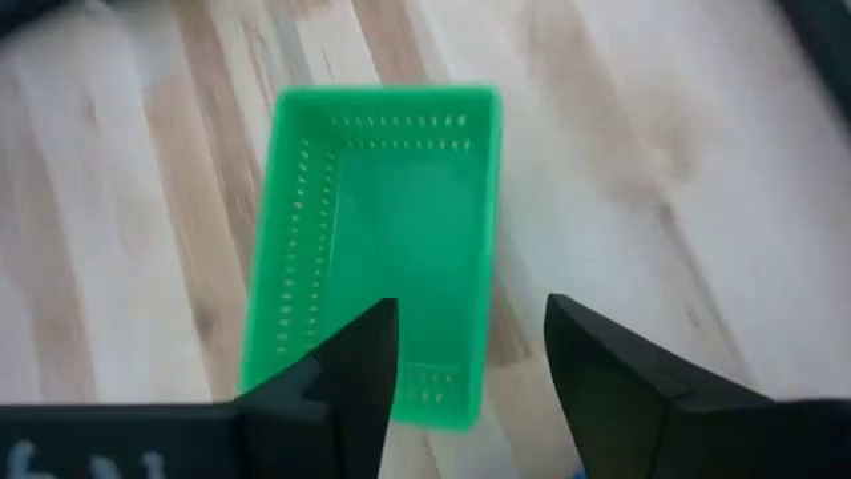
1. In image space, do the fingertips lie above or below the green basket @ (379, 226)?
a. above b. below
b. below
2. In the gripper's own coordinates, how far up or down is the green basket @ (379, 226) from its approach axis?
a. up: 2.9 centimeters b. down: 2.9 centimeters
b. down: 2.9 centimeters
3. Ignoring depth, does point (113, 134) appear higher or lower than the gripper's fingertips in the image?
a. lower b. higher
b. higher
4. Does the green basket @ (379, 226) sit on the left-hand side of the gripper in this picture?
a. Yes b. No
a. Yes
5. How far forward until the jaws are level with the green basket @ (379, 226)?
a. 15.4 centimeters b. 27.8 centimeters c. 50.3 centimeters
a. 15.4 centimeters
